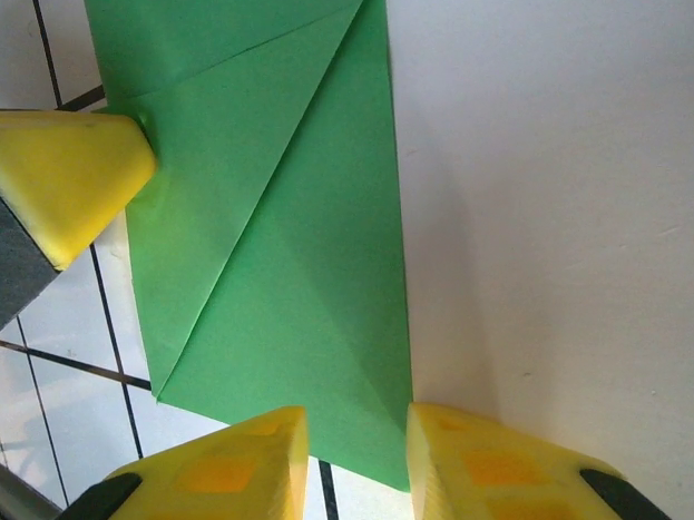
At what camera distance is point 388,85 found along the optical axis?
0.081 meters

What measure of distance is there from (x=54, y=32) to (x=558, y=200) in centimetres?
16.6

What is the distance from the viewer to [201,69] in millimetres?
108

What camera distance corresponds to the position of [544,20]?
0.213 ft

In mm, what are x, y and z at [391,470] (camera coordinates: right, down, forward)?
(10, 48, 99)

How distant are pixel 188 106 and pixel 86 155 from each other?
0.028m

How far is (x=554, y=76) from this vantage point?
66mm

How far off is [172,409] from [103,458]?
3.10 inches

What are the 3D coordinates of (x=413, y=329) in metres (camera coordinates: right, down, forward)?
(0.014, 0.014, 0.089)

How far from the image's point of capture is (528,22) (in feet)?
0.217

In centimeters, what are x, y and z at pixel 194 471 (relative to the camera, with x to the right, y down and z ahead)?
(-2.4, 3.3, 6.8)

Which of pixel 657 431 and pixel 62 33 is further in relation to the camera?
pixel 62 33

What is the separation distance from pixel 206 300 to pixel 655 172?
4.28 inches

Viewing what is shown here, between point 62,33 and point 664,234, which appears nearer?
point 664,234

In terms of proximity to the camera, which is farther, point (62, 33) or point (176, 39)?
point (62, 33)

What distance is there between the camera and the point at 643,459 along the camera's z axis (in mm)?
69

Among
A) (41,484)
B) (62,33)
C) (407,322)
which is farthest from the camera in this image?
(41,484)

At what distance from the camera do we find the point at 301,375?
11.0 cm

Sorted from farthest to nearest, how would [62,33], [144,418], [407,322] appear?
[144,418], [62,33], [407,322]

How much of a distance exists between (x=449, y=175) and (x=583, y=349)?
3.6 cm

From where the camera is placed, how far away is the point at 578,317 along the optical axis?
70mm

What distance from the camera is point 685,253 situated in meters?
0.061

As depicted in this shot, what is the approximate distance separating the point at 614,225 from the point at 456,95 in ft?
0.107
